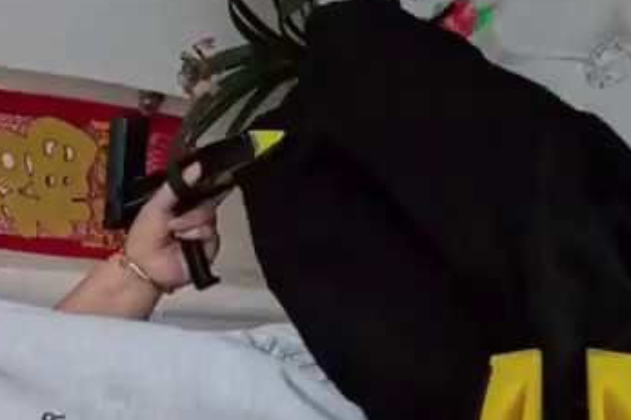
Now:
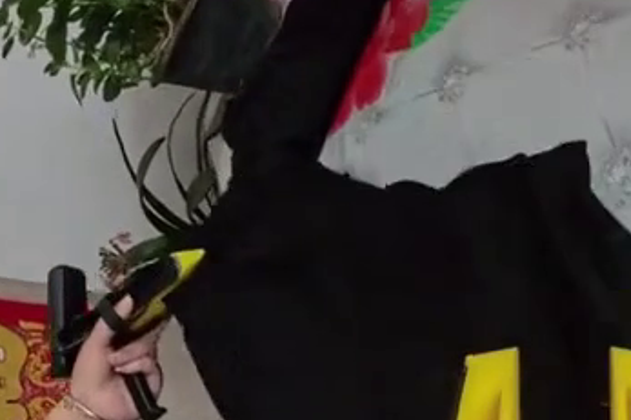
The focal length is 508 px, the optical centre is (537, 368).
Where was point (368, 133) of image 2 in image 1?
out of view
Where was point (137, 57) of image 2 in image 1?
out of view
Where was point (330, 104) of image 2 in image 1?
out of view
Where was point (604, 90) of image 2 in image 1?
out of view
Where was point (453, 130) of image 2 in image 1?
out of view
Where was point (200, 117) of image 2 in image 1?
out of view
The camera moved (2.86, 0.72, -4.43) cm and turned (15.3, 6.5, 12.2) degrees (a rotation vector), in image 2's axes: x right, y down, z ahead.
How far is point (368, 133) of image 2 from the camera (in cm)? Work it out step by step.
Match in image 1: out of view, so can't triangulate
Depth ≈ 46.8 cm
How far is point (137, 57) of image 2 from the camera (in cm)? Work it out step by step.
Match in image 1: out of view, so can't triangulate
Depth ≈ 54.9 cm
